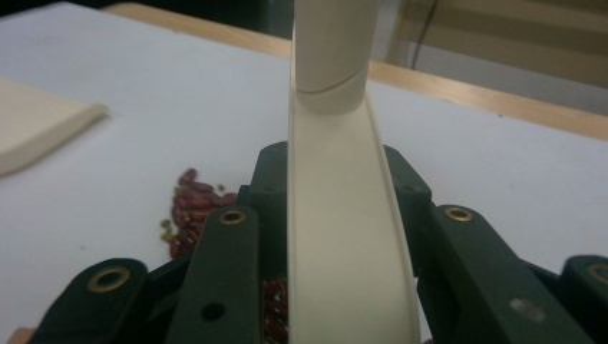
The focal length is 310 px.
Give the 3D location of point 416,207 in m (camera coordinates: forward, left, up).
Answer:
(0.080, -0.029, -0.009)

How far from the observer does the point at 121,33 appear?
15.65 inches

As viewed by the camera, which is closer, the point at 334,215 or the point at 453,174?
the point at 334,215

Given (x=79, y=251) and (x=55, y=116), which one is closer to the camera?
(x=79, y=251)

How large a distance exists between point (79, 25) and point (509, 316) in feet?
1.745

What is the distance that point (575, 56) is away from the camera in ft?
3.671

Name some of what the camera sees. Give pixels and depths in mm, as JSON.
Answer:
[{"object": "cream brush", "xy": [344, 215], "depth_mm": 73}]

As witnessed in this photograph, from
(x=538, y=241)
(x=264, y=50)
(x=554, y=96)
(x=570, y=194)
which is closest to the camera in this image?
(x=538, y=241)

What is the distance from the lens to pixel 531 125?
0.307 metres

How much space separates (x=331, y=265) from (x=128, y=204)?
18.1cm

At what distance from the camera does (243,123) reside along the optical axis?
0.897 feet

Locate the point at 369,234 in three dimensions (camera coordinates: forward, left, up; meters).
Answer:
(0.070, -0.015, -0.014)

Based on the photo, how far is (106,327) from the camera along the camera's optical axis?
5.0cm

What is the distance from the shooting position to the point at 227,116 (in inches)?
11.03

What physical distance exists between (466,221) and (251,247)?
0.159 ft

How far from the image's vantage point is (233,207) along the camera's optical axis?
0.257 ft

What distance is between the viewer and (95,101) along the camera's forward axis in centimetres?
28.4

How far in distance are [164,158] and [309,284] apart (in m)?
0.205
